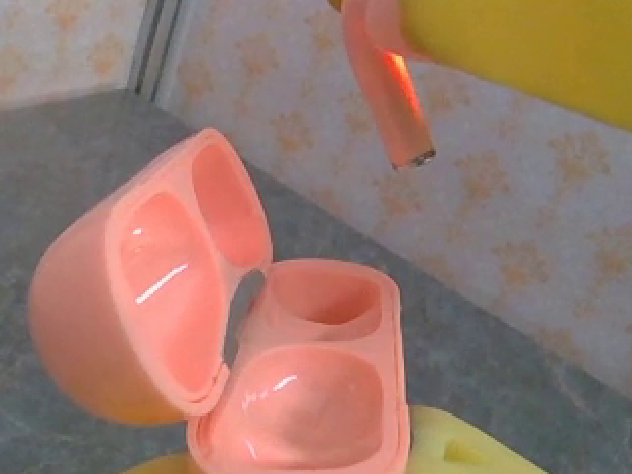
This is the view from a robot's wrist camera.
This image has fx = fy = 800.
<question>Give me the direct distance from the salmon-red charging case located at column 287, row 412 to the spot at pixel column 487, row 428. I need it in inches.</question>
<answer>That's roughly 22.3 in.</answer>
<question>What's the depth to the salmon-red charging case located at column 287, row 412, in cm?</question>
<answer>That's 8.5 cm.</answer>
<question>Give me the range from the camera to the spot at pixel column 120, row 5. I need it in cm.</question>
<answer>The spot at pixel column 120, row 5 sits about 85.9 cm away.</answer>
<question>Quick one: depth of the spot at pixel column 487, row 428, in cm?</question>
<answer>It's roughly 62.0 cm from the lens.</answer>
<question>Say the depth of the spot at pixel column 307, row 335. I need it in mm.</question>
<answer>It's about 95 mm away.</answer>
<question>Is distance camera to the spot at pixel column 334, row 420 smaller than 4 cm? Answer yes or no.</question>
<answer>no</answer>
